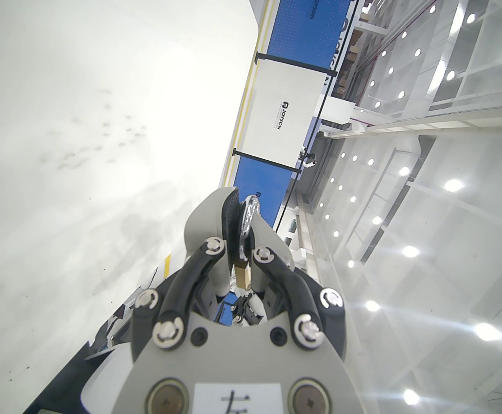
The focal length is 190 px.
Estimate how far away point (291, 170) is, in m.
3.395
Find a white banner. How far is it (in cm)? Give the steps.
Position in the image: (284, 97)
Opposite edges: (251, 105), (310, 121)
Size in the image = √((310 − 251)² + (121 − 105)²) = 61 px
Physical size ≈ 101.5 cm
Depth = focal length × physical size ÷ size in the image = 190 × 101.5 ÷ 61 = 316.1 cm
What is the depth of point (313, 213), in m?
7.178
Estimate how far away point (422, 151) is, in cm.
368.4
